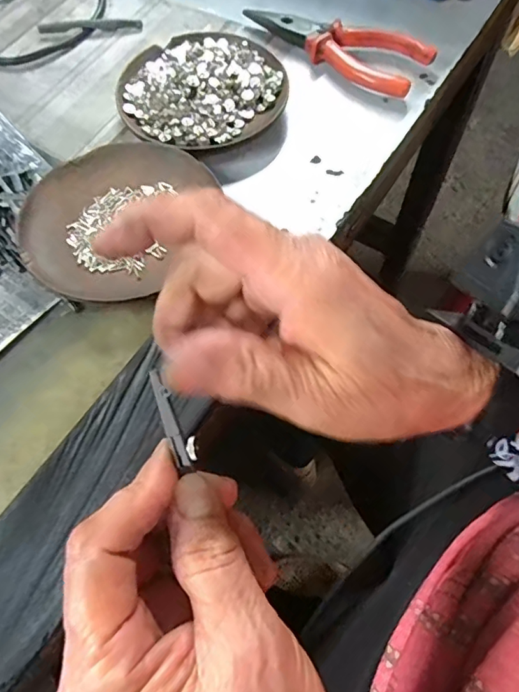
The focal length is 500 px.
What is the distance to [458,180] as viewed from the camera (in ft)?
3.883

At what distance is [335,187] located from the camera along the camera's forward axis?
1.027 ft

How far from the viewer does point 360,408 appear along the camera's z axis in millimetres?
164

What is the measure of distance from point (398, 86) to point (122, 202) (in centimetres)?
20.2

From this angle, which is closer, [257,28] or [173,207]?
[173,207]

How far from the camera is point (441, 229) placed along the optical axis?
1122 millimetres

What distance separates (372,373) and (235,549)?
71mm

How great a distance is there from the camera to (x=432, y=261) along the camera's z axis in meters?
1.102

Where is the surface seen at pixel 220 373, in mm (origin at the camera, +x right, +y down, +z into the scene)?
(-12, 8, 149)

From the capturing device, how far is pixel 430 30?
387mm

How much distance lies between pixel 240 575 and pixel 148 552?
0.141 ft

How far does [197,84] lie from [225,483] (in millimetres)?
268

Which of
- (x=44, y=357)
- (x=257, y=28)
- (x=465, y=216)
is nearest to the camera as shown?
(x=44, y=357)

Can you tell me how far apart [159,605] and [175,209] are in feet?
0.430

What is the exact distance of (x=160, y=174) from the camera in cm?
30.3

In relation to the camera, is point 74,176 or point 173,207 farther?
point 74,176

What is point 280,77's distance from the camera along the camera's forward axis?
336 mm

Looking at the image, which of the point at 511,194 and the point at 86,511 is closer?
the point at 86,511

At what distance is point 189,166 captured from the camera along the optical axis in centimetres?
30.0

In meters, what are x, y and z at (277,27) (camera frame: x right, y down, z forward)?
(0.013, -0.239, 0.371)

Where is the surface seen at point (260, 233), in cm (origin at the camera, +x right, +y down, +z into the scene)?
(0.0, -3.4, 14.9)

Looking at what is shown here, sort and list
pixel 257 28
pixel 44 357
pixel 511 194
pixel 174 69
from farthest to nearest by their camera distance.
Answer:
pixel 511 194 > pixel 257 28 > pixel 174 69 > pixel 44 357

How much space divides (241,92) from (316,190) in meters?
0.088
